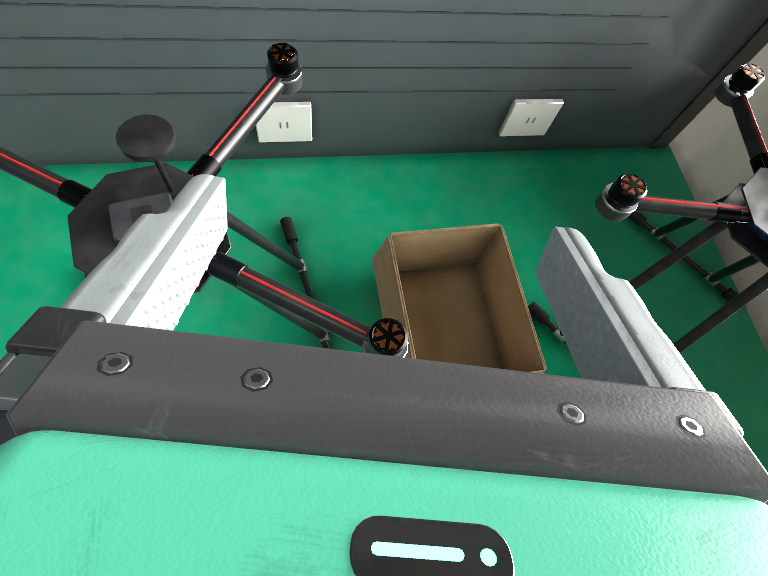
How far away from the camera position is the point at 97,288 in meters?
0.100

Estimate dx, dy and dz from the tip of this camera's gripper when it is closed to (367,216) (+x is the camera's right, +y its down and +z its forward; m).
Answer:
(-0.034, -0.119, 0.756)

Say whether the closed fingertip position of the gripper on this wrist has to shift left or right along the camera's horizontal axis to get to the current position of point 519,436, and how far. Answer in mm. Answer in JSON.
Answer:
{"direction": "right", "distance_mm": 18}

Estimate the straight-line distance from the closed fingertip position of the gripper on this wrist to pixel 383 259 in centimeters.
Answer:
59.4

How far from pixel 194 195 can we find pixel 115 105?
79.7 cm

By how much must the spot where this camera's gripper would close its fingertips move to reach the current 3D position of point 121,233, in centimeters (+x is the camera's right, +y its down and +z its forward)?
(-25.9, -3.2, 29.8)

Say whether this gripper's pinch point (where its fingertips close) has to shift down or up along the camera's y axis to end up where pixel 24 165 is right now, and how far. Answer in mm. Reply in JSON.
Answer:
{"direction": "up", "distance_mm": 110}

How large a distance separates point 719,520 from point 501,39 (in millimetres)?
836

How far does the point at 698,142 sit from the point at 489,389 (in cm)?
127.7

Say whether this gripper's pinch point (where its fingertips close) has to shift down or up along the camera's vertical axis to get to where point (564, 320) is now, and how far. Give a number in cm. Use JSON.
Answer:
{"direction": "down", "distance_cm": 3.1}

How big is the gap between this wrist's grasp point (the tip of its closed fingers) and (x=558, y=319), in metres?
0.063

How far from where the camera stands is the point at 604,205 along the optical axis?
590 mm

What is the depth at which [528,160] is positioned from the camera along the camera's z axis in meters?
1.028

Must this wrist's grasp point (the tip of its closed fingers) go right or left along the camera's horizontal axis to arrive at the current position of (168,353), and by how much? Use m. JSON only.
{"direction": "left", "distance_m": 0.036}

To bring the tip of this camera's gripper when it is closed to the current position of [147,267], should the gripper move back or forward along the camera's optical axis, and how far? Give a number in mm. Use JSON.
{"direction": "back", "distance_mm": 55}

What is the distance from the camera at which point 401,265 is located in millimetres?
850

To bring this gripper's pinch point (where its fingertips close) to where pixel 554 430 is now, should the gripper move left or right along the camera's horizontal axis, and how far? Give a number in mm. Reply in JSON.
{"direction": "right", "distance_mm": 24}

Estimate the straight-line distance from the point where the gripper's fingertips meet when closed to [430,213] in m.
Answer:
0.792

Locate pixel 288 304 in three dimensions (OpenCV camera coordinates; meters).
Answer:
(-0.097, 0.017, 0.480)

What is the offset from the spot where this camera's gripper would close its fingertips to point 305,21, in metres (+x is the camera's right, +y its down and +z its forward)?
(-0.117, -0.368, 0.525)
